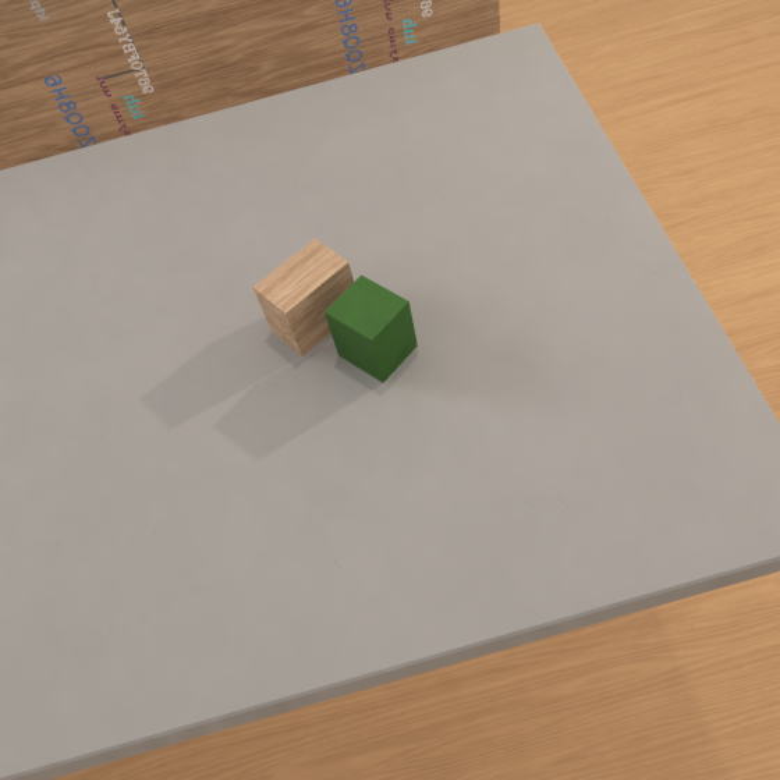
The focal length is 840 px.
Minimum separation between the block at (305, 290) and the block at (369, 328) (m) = 0.02
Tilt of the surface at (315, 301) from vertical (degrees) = 0
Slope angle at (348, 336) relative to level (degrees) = 89
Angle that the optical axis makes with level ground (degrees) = 56
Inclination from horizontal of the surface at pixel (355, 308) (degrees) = 0
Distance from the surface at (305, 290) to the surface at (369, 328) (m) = 0.07
